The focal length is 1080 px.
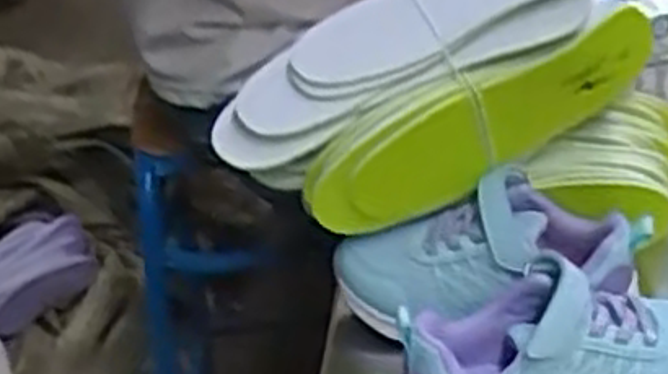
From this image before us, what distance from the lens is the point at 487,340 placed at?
491mm

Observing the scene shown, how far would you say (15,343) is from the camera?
1.494m

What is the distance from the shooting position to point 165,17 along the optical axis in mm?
920

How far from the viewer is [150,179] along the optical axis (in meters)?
1.040

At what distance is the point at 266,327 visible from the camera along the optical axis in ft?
4.880

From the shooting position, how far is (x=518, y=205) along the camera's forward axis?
550 millimetres

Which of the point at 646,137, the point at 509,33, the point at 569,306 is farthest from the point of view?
the point at 646,137

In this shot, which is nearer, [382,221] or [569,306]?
[569,306]

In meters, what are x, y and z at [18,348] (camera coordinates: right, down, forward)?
(-0.422, 0.220, 1.495)

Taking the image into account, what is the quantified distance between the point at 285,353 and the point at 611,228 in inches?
39.30

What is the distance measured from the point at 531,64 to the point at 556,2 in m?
0.031

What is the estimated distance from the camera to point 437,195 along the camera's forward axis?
1.759 ft

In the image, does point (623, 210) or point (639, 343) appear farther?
point (623, 210)

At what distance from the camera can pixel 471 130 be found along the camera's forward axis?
517 mm

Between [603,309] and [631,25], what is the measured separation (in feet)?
0.456

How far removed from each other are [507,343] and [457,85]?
12.5 cm

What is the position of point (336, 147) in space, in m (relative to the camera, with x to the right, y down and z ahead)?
(0.002, -0.019, 0.525)

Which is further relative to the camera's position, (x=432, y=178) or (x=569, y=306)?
(x=432, y=178)

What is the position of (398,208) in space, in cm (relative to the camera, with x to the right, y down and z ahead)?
(3.2, 1.1, 53.8)

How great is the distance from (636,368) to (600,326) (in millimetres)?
24

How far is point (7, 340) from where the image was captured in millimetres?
1494

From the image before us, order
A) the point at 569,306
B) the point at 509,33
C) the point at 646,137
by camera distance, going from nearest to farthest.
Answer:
the point at 569,306 → the point at 509,33 → the point at 646,137

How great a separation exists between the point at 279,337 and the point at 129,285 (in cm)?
24.8
